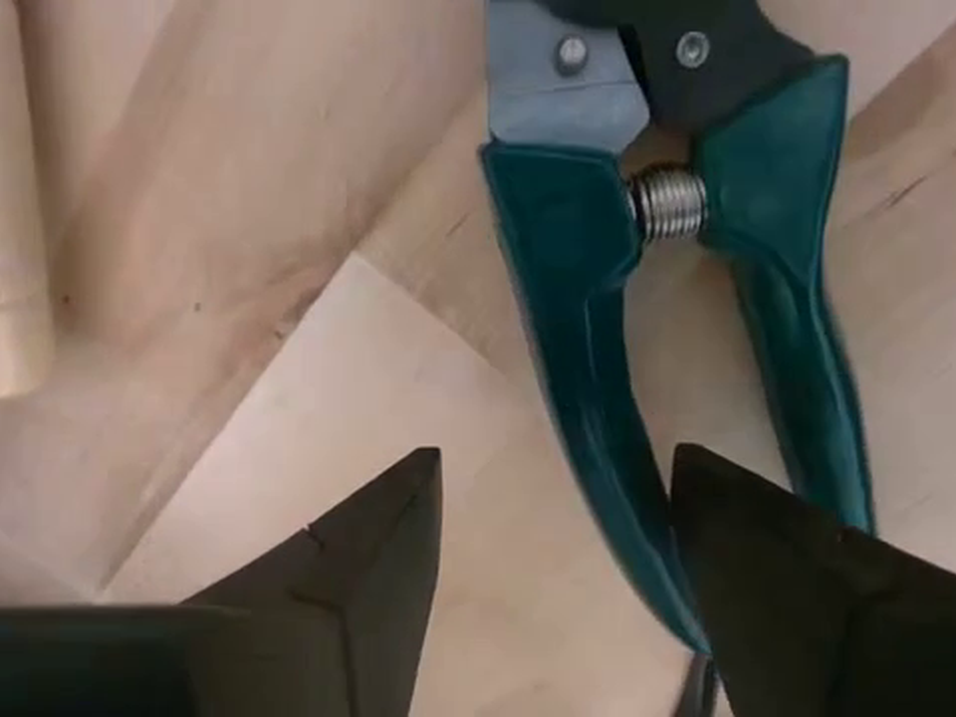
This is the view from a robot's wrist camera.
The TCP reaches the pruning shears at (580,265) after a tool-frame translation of 0.1 cm right, 3.7 cm up and 0.7 cm back.
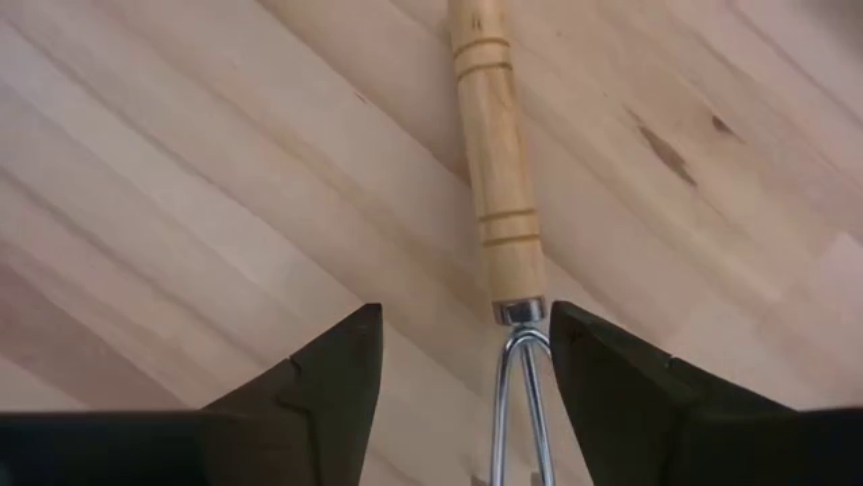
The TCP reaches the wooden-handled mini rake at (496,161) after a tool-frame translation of 0.9 cm right, 3.5 cm up and 2.8 cm forward.
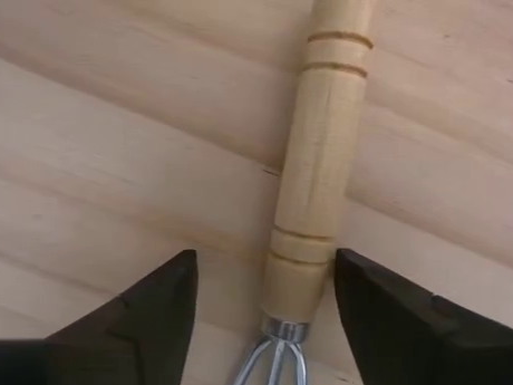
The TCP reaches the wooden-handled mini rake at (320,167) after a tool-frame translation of 1.2 cm right, 3.2 cm up and 0.6 cm back.
